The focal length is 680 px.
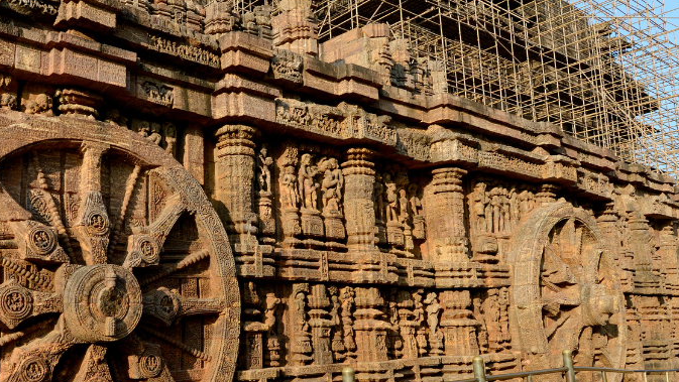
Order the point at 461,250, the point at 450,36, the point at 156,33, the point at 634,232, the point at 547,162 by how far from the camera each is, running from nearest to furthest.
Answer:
the point at 156,33
the point at 461,250
the point at 547,162
the point at 634,232
the point at 450,36

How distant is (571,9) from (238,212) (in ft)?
73.7

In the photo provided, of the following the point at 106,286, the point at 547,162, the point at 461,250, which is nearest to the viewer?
the point at 106,286

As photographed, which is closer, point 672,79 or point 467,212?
point 467,212

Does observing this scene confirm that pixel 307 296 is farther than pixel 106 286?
Yes

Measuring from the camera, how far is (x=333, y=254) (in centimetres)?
721

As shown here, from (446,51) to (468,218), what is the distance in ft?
41.7

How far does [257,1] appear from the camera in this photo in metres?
22.6

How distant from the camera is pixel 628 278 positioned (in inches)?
501

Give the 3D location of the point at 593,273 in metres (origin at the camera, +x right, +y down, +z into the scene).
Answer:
(3.76, 1.27, 10.89)

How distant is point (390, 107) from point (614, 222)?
6.24m

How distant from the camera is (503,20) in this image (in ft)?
74.7

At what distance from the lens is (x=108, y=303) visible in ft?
15.5

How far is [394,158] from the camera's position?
27.8 ft

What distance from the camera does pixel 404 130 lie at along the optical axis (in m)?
8.74

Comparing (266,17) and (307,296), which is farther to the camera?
(266,17)

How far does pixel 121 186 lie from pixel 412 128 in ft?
14.7

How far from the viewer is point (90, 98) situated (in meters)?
5.37

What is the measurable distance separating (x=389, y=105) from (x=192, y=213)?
361 centimetres

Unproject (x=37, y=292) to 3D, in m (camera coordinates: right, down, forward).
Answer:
(-2.10, 0.71, 4.49)

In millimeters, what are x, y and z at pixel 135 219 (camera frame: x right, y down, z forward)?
(-1704, 234, 5542)

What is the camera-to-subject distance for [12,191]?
4740 millimetres

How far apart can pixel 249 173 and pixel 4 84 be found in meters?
2.41
